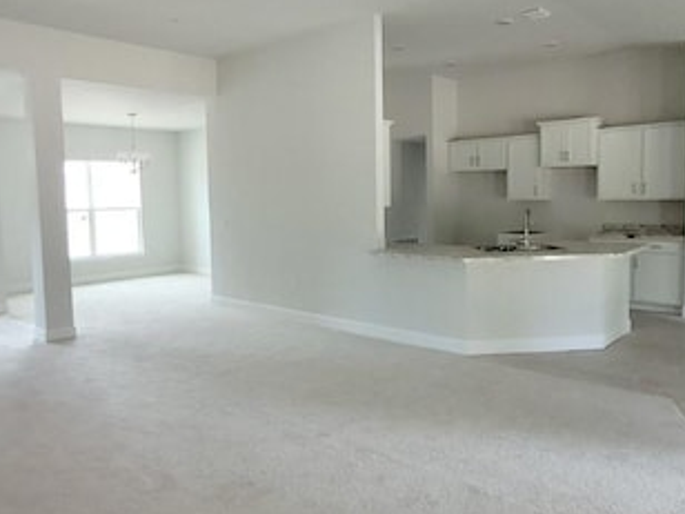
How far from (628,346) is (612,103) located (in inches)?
128

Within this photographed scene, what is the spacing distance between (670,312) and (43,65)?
277 inches

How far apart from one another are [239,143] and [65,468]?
4.55 meters

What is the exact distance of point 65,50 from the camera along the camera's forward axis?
19.5 feet

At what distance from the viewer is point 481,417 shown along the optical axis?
385 centimetres

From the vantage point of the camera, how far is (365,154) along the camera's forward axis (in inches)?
229

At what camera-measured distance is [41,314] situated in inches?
237

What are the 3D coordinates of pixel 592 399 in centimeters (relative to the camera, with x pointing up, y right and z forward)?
(-95, 168, 412)

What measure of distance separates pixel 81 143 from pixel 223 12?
5.79 metres

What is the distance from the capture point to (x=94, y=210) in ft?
33.9

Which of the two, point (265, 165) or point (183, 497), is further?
point (265, 165)

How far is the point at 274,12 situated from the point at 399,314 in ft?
9.67

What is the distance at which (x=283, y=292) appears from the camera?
6846 mm

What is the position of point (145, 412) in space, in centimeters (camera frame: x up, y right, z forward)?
(-100, -127, 404)

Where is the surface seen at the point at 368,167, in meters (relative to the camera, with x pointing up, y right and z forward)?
(0.86, 0.25, 5.81)

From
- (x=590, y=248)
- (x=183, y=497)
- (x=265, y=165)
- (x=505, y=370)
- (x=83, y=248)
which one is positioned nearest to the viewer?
(x=183, y=497)

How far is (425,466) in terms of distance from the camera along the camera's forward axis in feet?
10.5

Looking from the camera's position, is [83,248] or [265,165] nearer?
[265,165]

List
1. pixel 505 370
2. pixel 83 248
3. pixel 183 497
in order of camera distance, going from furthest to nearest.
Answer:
pixel 83 248, pixel 505 370, pixel 183 497

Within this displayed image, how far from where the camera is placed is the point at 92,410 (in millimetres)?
4104

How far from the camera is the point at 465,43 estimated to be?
254 inches

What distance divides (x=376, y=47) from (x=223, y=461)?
12.7 feet

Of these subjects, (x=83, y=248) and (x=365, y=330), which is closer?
(x=365, y=330)
